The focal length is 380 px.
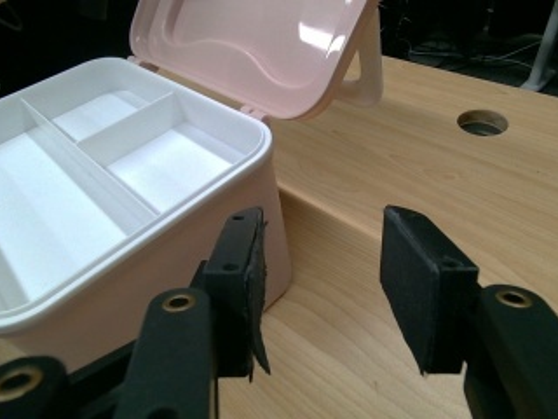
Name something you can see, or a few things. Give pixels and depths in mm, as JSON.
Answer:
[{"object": "white inner tray", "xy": [54, 194], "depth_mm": 240}]

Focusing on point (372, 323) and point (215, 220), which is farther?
point (372, 323)

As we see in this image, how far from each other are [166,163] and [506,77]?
1.799 m

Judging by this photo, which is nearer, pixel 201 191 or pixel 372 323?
pixel 201 191

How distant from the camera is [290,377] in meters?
0.240

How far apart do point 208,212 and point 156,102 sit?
0.113 m

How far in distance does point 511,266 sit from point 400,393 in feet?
0.419

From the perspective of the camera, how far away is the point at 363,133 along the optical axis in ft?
1.344

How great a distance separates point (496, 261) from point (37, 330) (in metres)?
0.284

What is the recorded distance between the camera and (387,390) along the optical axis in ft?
0.739

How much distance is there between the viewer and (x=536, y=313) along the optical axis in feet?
0.204

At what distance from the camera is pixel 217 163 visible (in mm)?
236

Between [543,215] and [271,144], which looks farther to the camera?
[543,215]

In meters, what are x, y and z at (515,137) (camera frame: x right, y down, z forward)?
(0.236, -0.072, 0.368)

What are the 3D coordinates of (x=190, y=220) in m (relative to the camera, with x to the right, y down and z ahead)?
(-0.041, 0.005, 0.180)

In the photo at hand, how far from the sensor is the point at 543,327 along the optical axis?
59 millimetres

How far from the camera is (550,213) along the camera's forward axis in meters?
0.297

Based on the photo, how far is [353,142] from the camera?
402 mm
